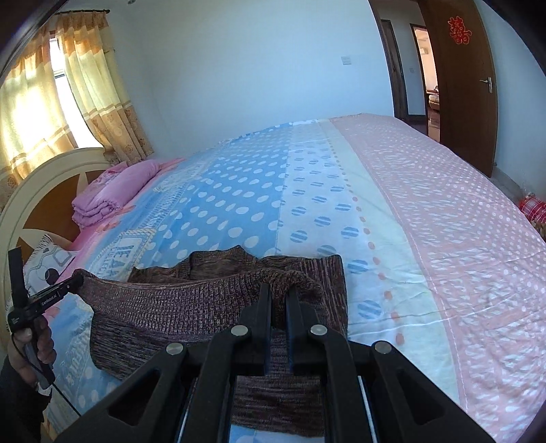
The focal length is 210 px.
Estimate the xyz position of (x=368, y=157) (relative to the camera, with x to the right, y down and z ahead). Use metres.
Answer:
(0.270, -0.222, 0.540)

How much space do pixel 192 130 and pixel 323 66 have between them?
1.534 metres

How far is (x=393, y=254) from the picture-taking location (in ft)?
0.906

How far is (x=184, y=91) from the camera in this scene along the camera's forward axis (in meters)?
1.707

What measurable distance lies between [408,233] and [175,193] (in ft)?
2.443

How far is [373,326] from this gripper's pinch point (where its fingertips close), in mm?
156

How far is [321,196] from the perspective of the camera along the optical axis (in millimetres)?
441

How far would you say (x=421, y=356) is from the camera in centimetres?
15.7

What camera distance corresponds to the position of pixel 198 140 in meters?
2.065

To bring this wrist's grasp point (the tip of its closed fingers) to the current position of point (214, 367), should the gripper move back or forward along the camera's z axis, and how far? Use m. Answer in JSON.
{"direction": "back", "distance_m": 0.074}

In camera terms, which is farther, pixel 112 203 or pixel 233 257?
pixel 112 203

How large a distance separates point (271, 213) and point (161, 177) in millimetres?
940

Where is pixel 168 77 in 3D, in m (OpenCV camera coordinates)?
(-1.177, -1.708, 1.581)

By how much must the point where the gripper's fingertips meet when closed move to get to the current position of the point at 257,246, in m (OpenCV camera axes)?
(-0.033, -0.014, 0.241)

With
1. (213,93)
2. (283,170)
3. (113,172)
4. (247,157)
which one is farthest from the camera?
(213,93)

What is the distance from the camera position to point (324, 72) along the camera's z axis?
1.513 m

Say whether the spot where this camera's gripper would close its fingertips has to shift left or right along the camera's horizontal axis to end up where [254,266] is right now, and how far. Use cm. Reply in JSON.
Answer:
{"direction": "left", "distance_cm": 3.4}

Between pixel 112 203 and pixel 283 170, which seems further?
pixel 112 203

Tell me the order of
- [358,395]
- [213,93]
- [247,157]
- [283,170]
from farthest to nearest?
[213,93], [247,157], [283,170], [358,395]

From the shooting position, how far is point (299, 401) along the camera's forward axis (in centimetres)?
15.7

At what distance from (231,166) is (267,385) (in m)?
0.755

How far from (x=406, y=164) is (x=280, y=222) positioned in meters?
0.389

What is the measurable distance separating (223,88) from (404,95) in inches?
122.68

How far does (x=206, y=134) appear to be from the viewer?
201.8cm

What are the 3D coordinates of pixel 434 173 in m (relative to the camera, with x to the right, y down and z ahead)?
(0.404, -0.154, 0.402)

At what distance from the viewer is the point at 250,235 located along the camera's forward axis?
15.69 inches

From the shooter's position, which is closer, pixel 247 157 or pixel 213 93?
pixel 247 157
